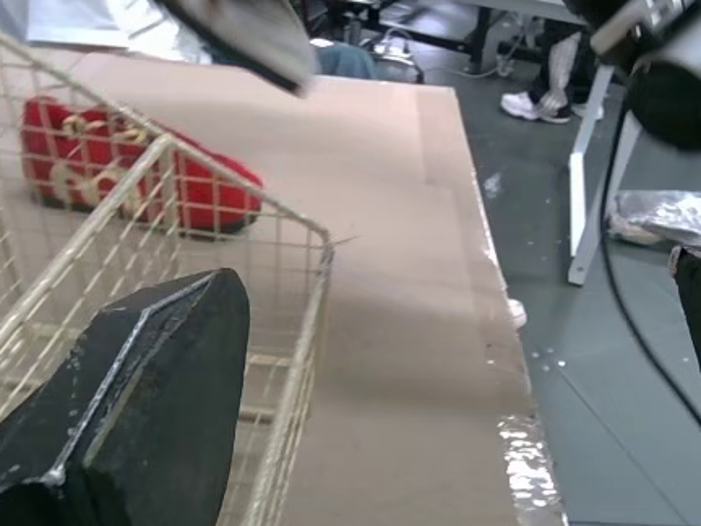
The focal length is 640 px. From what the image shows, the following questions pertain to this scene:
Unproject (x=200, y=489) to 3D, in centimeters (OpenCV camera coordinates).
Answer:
(-1.8, 2.7, 7.8)

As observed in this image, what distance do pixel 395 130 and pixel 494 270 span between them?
21.8 centimetres

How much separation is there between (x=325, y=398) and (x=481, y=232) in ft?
0.627

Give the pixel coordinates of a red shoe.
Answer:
(206, 198)

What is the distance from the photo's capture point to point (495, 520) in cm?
27.4

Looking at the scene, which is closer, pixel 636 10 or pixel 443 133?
pixel 636 10

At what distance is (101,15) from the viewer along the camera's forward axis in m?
0.827

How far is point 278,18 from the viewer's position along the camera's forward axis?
0.355m

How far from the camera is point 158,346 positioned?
2.73 inches

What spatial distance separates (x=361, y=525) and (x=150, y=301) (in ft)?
0.721

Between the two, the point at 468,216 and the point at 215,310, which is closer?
the point at 215,310

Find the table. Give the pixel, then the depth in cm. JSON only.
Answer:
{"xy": [393, 387], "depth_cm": 33.1}

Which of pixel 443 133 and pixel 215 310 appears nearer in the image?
pixel 215 310

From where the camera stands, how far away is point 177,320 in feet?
0.244

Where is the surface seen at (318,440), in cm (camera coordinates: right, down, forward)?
(-1.4, 8.2, 30.1)

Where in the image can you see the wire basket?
(309, 325)

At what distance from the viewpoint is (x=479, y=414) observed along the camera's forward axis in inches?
12.60

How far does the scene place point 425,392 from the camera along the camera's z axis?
0.330 metres

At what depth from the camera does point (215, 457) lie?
8.5 cm

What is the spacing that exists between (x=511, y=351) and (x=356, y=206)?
16.7cm
